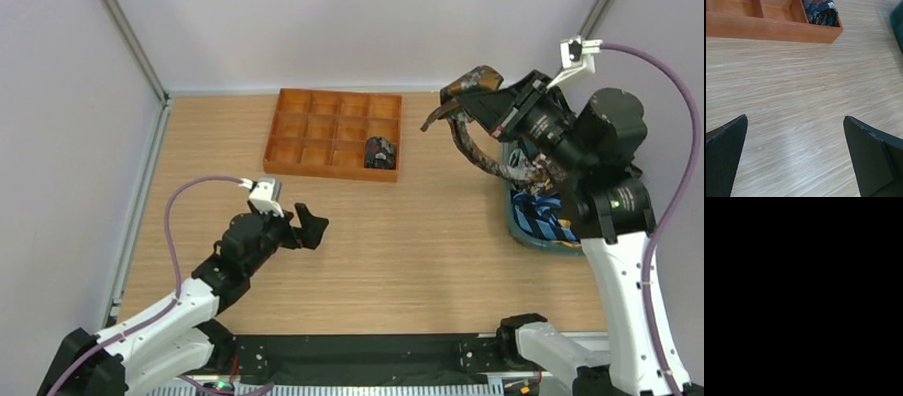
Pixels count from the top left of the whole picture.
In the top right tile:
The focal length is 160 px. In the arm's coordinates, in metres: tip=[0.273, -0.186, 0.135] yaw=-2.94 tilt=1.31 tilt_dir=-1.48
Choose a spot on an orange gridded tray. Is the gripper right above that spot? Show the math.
Orange gridded tray: pixel (751, 26)
Where the gripper would land: (767, 139)
Error right in the picture ≈ -0.049 m
Error up in the picture ≈ 0.178 m
Picture right, in the arm's axes = (cos(yaw), sin(yaw)) = (cos(-2.94), sin(-2.94)) = (-0.980, -0.200)
Picture up, in the arm's axes = (-sin(yaw), cos(yaw)) = (0.200, -0.980)
Move = error right × picture right + error up × picture up = -0.049 × (-0.980, -0.200) + 0.178 × (0.200, -0.980) = (0.084, -0.165) m
Target = tip + move = (0.273, -0.186) + (0.084, -0.165) = (0.357, -0.351) m
Distance to move = √(0.084² + (-0.165)²) = 0.185 m
Lined up (within 0.02 m)? 0.185 ≥ 0.02, so no
